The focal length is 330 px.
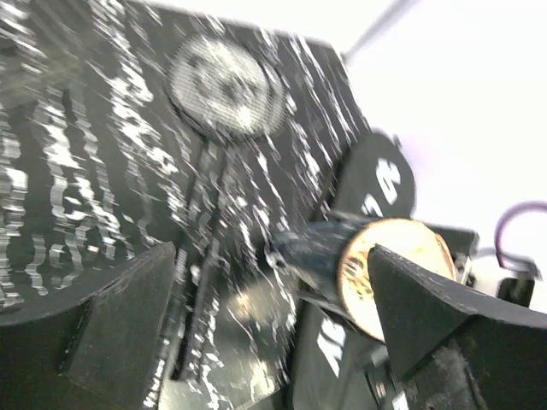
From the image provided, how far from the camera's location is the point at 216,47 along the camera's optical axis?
0.660 metres

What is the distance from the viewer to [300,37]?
847mm

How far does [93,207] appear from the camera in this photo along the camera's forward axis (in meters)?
0.434

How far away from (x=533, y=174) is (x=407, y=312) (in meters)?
0.772

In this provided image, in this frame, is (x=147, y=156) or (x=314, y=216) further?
(x=314, y=216)

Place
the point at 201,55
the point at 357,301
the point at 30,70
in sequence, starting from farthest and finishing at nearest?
the point at 201,55
the point at 30,70
the point at 357,301

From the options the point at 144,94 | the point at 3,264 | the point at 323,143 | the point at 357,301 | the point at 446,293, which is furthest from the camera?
the point at 323,143

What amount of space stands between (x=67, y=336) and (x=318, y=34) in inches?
37.35

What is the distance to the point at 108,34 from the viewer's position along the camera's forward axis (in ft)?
1.766

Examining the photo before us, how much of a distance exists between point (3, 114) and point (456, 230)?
1.730 feet

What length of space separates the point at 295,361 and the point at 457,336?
18.41 inches

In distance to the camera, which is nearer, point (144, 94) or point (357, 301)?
point (357, 301)

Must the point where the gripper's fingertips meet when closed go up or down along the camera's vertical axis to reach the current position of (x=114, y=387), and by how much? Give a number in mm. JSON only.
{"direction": "down", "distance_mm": 32}

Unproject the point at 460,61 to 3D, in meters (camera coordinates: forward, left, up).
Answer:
(0.758, -0.427, 0.339)

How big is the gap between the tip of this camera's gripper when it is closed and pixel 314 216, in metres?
0.504

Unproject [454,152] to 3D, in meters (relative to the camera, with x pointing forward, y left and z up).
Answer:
(0.802, -0.435, 0.135)

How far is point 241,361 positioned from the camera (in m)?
0.469

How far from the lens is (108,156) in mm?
468

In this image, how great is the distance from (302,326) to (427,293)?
47.4cm

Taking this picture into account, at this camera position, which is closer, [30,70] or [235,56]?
[30,70]

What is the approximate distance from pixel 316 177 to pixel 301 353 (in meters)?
0.343

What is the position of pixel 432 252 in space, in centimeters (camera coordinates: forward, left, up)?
(18.2, -8.7, -2.4)

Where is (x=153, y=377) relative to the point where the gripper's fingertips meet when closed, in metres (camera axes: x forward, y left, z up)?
(0.232, 0.138, -0.177)

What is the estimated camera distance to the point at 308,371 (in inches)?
19.64

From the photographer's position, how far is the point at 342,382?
0.531m

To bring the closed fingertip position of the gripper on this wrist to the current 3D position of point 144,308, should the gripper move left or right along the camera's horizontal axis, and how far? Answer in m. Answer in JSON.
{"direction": "left", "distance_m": 0.043}

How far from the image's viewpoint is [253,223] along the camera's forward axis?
0.563m
